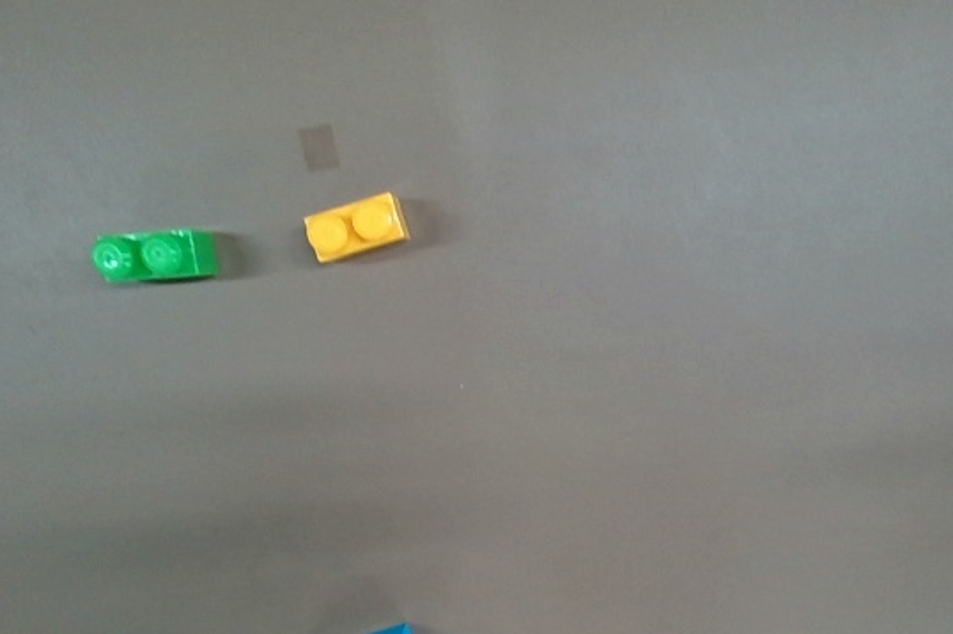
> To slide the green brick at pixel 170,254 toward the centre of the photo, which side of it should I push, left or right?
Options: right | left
left
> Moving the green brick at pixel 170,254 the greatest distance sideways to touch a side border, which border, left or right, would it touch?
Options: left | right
right
